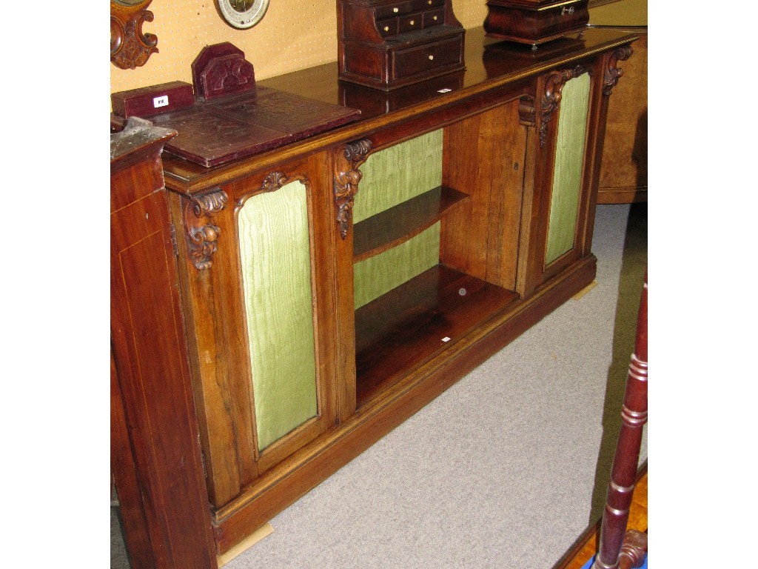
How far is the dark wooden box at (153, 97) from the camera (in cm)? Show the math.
Edges: (112, 108), (194, 93)
Real size ≈ 23.8 cm
Size in the image = sqrt((194 - 112)^2 + (108 - 93)^2) = 83 px
Focal length ≈ 770 px
Distance from the camera = focal length * real size / size in the image = 770 * 23.8 / 83 = 220.8 cm
